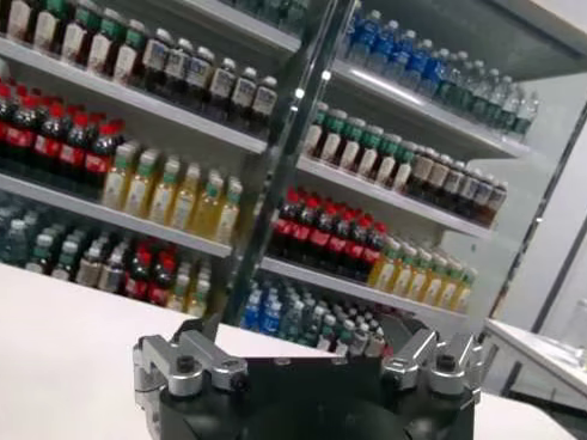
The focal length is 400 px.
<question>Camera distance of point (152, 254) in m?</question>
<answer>I'd say 1.31m.</answer>
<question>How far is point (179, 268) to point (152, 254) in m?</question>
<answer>The distance is about 0.10m.</answer>
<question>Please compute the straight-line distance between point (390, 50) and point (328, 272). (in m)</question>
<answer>It's about 0.80m.</answer>
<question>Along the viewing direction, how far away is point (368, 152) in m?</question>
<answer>Point (368, 152) sits about 1.38m away.</answer>
